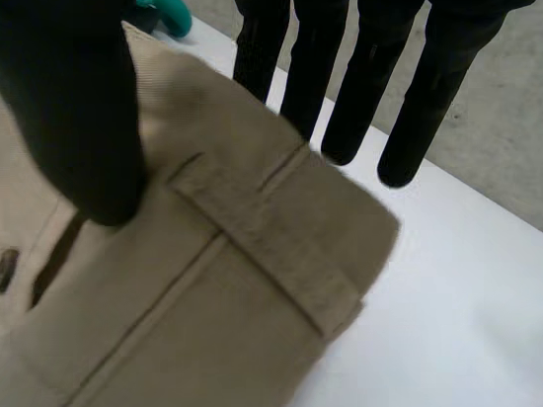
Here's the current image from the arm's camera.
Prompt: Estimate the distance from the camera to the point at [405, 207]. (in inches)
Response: Around 17.9 in

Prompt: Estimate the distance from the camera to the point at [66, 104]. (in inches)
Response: Around 2.6 in

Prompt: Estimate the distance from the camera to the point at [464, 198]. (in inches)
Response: Around 22.2 in

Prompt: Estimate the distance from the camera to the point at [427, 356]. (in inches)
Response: Around 11.0 in

